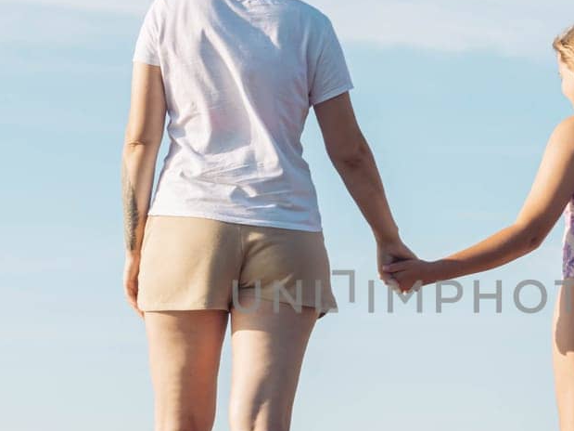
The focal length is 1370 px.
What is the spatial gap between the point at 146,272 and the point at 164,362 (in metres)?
0.34

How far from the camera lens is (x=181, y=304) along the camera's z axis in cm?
505

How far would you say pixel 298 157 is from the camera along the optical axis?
5185mm

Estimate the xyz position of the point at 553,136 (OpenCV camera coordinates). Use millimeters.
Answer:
(1045, -315, 5344)

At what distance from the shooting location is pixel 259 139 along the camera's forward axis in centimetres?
511

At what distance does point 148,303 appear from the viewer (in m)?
5.17

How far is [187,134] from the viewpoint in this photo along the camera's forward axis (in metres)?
5.23

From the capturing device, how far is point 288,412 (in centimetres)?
499

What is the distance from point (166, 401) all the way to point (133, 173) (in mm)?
873

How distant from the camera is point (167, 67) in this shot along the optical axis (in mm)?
5291

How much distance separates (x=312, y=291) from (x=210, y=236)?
42cm

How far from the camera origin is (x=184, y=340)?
16.8ft

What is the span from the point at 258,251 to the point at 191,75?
73cm

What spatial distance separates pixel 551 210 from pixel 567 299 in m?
0.35

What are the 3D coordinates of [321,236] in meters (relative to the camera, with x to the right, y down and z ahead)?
(0.13, 0.08, 5.17)

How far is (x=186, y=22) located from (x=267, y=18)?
0.30m

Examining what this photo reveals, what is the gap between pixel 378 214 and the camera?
555 centimetres

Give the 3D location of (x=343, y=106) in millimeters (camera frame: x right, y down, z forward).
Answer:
(220, -420, 5330)
